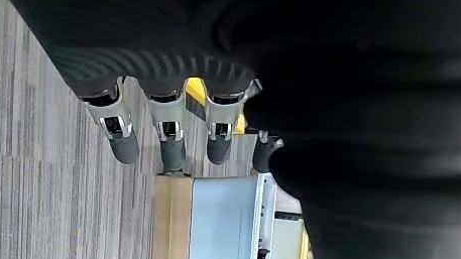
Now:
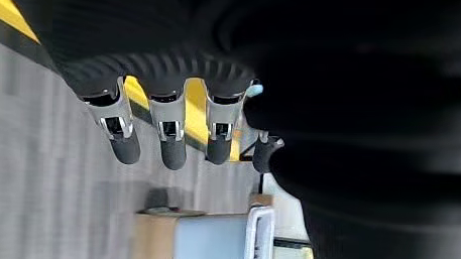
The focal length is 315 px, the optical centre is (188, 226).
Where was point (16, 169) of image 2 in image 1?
[73, 129]
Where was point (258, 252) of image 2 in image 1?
[264, 210]
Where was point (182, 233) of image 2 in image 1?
[197, 191]
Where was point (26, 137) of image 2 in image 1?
[80, 102]
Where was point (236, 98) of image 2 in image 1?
on the gripper
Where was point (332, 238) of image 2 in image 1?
on the gripper
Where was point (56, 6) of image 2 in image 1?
on the gripper
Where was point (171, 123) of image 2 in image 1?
on the gripper
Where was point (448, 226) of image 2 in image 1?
on the gripper
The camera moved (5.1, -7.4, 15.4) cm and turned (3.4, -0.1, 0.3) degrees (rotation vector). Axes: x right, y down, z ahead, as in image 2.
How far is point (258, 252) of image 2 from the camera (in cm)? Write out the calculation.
Match in image 1: (264, 210)
Lens distortion: small
Corrected for the turn = (264, 210) rotated by (-3.4, 0.1, -0.3) degrees = (264, 228)
Shift in y = 228 - 252 = -24 px
Pixels from centre = 228 - 226 = 2 px
Depth = (focal length × move down - pixels from centre × move ahead) / shift = (315 × (-7.4) - 2 × 15.4) / (-24) = (-2331 - 30.8) / (-24) = -2361.8 / (-24) = 98.4 cm
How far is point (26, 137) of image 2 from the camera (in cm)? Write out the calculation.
Match in image 1: (80, 102)
Lens distortion: small
Corrected for the turn = (80, 102) rotated by (-3.4, 0.1, -0.3) degrees = (82, 124)
Shift in x = 82 - 26 = 56 px
Pixels from centre = 82 - 188 = -106 px
Depth = (focal length × move right - pixels from centre × move ahead) / shift = (315 × 5.1 - (-106) × 15.4) / 56 = (1606.5 - (-1632.4)) / 56 = 3238.9 / 56 = 57.8 cm
